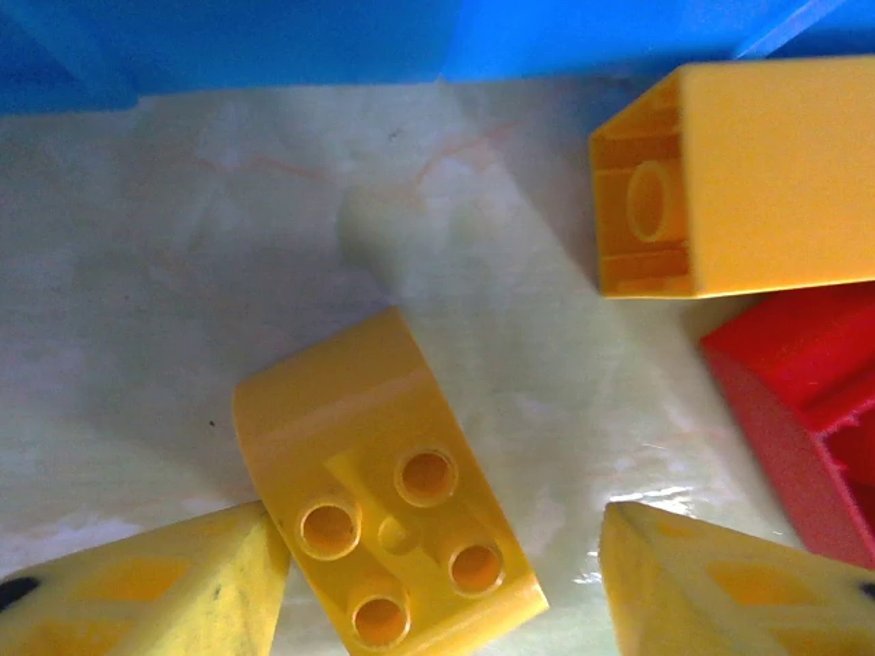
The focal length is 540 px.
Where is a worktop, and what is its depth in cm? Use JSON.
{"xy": [166, 272], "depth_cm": 9.5}
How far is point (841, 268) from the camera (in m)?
0.076
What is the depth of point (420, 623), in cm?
8.2
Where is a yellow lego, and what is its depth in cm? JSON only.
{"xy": [390, 477], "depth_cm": 7.9}
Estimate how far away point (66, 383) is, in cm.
9.4
